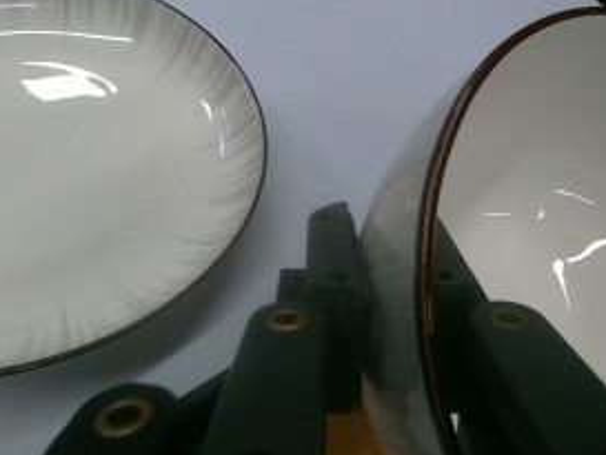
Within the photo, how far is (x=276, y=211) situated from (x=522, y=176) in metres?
0.118

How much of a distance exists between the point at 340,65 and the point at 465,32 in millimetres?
113

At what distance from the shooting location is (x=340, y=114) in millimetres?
258

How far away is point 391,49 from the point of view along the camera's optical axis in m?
0.298

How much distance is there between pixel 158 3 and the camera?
0.725 ft

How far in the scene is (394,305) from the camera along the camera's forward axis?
2.79 inches

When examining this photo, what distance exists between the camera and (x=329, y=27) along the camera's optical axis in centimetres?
29.3

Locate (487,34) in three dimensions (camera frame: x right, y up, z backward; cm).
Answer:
(13.2, 13.9, -33.5)

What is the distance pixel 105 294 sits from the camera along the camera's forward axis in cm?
18.1

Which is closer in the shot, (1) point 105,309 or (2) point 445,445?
(2) point 445,445

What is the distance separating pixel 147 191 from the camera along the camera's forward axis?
0.674ft

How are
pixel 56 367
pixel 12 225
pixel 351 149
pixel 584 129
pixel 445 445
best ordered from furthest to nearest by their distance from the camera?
pixel 351 149 → pixel 12 225 → pixel 56 367 → pixel 584 129 → pixel 445 445

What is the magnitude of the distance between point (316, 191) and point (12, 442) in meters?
0.148

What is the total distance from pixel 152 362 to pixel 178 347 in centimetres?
1.0

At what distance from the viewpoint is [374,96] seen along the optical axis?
0.272m

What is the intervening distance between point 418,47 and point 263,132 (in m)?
0.163

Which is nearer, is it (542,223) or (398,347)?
(398,347)

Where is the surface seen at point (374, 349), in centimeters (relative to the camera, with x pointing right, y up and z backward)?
(1.1, -1.9, -7.5)

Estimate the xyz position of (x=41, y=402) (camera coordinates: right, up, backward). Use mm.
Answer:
(-84, -56, -159)

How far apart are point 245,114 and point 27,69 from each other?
0.337 feet

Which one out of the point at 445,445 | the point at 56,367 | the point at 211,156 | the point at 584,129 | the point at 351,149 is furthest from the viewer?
the point at 351,149

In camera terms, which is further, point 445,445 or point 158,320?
point 158,320

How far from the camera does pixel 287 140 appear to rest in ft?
0.787
